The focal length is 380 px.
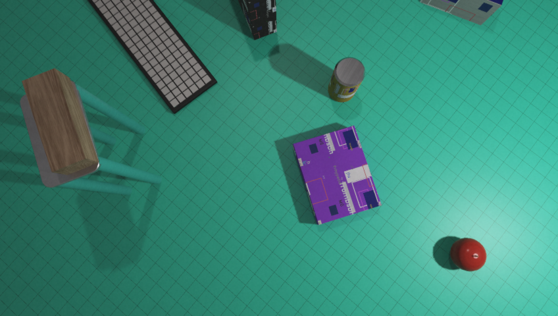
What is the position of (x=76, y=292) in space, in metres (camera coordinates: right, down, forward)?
(-0.460, 0.305, 0.859)

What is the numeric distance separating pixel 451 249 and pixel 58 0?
1126mm

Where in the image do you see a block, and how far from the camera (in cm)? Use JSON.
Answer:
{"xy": [60, 122], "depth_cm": 55.8}

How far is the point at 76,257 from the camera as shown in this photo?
2.855 feet

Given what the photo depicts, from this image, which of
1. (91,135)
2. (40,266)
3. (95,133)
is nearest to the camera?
(91,135)

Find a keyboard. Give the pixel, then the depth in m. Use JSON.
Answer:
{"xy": [156, 49], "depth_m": 0.925}

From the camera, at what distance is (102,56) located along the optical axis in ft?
3.090

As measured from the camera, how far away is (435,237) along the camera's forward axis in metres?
0.868

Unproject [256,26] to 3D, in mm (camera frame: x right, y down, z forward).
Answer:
(-51, -306, 880)

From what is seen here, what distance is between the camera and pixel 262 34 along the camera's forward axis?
93.0 centimetres

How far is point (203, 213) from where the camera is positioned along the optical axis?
882 mm

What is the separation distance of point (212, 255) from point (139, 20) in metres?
0.598

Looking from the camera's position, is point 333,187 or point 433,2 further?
point 433,2

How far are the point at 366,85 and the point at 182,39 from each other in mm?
465

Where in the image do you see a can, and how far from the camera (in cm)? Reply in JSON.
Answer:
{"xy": [346, 79], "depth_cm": 80.0}

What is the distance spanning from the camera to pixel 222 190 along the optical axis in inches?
35.02

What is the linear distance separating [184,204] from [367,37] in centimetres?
60.4

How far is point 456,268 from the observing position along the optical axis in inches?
33.78

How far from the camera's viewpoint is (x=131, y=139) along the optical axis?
2.985ft

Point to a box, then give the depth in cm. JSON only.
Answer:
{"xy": [336, 175], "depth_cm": 85.4}

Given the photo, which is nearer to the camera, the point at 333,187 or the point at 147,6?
the point at 333,187
